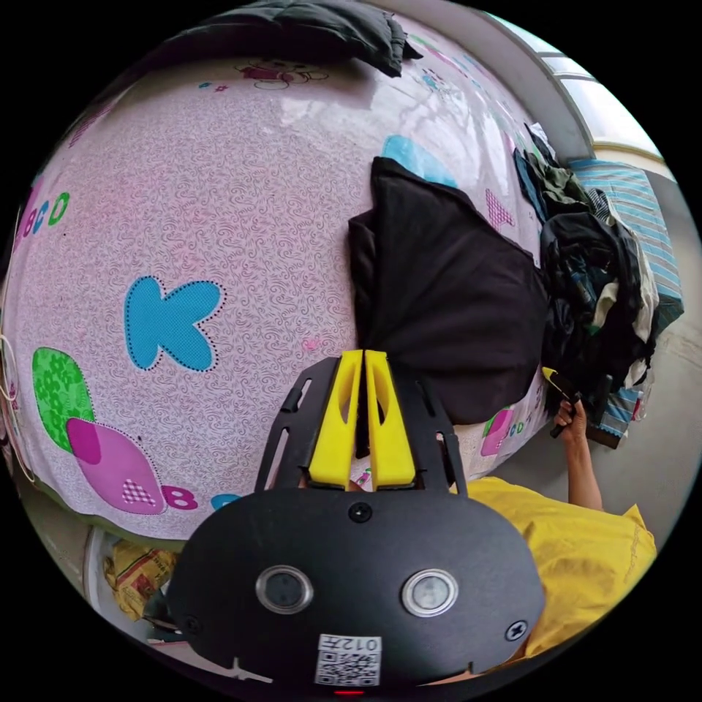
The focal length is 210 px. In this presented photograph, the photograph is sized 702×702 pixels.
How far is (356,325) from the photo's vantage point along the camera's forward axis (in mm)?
238

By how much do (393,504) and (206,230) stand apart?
0.798ft

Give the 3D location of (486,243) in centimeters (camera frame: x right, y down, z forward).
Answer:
(23.9, -20.5, 29.0)

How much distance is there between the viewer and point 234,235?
15.8cm

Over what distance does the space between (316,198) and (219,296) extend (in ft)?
0.476

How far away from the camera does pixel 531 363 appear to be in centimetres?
44.6

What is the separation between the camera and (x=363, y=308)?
0.223 metres

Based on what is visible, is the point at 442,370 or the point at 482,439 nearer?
the point at 442,370

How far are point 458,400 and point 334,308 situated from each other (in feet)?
0.893

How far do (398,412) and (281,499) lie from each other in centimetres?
5.6

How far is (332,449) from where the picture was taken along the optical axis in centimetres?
7.0

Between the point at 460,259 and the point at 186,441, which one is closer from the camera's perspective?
the point at 186,441

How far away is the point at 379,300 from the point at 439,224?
0.158 meters

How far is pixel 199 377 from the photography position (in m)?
0.174

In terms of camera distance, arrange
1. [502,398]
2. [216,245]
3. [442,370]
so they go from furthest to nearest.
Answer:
[502,398] > [442,370] > [216,245]

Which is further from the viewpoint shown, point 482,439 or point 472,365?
point 482,439

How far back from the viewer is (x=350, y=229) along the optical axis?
19.6cm

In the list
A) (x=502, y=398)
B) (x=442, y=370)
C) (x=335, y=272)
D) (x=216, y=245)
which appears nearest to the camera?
(x=216, y=245)

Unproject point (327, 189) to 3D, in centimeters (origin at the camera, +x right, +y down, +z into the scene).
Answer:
(-3.0, -18.8, 18.3)

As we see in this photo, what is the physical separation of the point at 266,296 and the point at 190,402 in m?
0.138

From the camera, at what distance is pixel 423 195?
0.212m

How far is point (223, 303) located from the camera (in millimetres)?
170

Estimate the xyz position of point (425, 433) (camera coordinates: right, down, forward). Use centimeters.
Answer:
(2.8, 3.0, 7.5)
